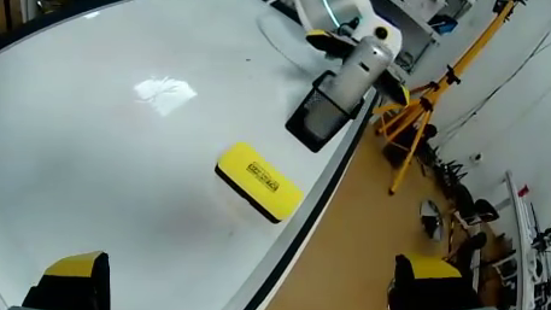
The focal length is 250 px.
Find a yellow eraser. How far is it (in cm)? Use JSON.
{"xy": [252, 177], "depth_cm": 30.7}
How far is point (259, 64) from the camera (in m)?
0.495
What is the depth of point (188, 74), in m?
0.405
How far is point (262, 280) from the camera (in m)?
0.263
